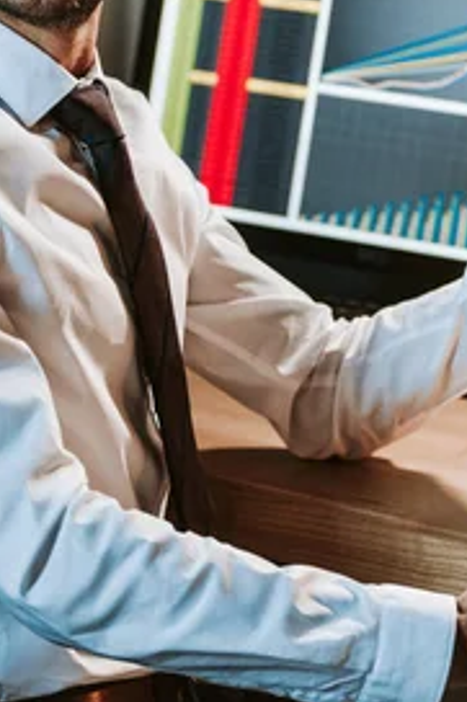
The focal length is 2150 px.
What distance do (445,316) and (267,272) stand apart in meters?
0.17

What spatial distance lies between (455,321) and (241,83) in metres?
0.49

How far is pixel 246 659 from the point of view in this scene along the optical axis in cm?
146

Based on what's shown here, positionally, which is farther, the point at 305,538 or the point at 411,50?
the point at 411,50

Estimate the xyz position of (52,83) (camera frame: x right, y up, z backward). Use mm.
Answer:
(-139, 204, -1644)

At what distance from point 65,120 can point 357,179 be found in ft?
1.94

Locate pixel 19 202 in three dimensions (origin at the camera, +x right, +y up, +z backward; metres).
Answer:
(-0.16, 0.11, -1.60)

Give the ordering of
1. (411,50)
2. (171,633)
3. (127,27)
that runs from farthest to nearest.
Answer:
(127,27)
(411,50)
(171,633)

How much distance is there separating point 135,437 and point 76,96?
0.89ft

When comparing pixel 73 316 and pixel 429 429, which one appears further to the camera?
pixel 429 429

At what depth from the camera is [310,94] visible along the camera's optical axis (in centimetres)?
221

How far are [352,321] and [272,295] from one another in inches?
3.3

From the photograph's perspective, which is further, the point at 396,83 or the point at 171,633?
the point at 396,83

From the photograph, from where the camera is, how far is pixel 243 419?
6.61 ft

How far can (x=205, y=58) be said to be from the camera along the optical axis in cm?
226

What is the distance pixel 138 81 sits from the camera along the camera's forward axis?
2.29 m

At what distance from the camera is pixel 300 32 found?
2.22 metres

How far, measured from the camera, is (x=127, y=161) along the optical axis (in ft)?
5.55

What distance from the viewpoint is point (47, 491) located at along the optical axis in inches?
56.9

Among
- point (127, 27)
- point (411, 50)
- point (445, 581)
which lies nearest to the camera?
point (445, 581)

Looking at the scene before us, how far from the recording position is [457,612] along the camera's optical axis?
1.50 metres

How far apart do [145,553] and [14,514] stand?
0.09 metres

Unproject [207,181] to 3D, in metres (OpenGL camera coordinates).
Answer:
(-0.03, 0.18, -2.27)
